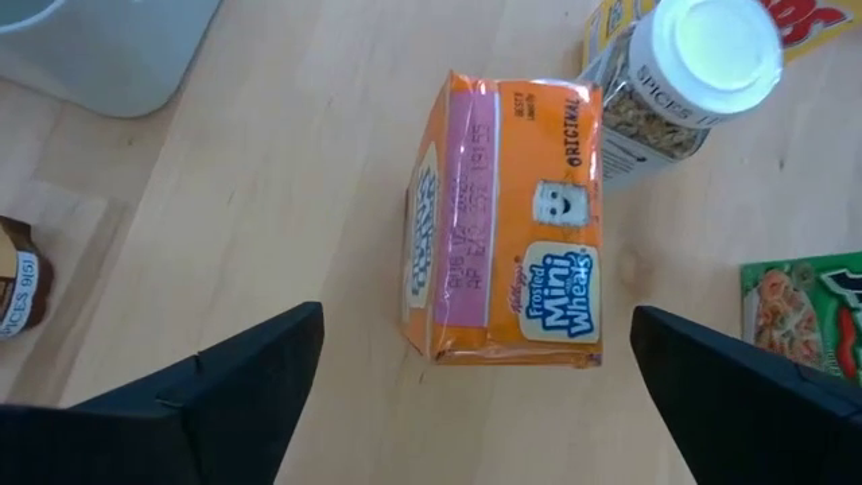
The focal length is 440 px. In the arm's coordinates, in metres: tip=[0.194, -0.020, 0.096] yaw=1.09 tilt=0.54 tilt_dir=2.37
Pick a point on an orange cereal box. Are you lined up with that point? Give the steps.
Orange cereal box: at (501, 302)
Spot straight below the gripper: (475, 322)
Error right in the image ≈ 0.002 m
Error up in the image ≈ 0.005 m
Image right, in the arm's axes = (cos(yaw), sin(yaw)) = (cos(1.09), sin(1.09)) = (0.462, 0.887)
Image up, in the arm's axes = (-sin(yaw), cos(yaw)) = (-0.887, 0.462)
Move = error right × image right + error up × image up = 0.002 × (0.462, 0.887) + 0.005 × (-0.887, 0.462) = (-0.004, 0.004) m
Target = tip + move = (0.194, -0.020) + (-0.004, 0.004) = (0.190, -0.016) m
Distance to move = √((-0.004)² + 0.004²) = 0.006 m
Lined up (within 0.02 m)? 0.006 < 0.02, so yes
